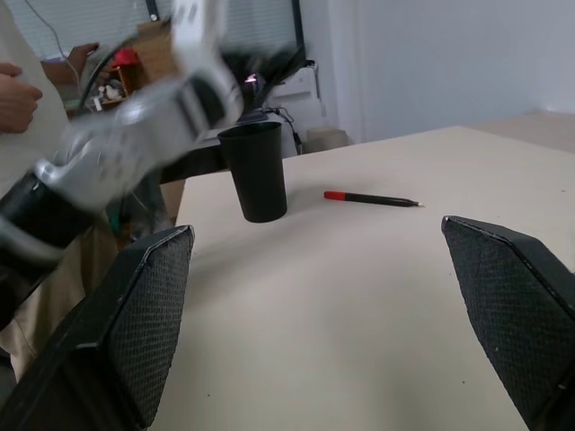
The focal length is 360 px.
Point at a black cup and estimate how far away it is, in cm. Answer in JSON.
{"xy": [266, 171], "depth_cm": 43.2}
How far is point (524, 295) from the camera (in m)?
0.068
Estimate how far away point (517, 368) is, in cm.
7.1
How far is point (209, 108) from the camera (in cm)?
31.2
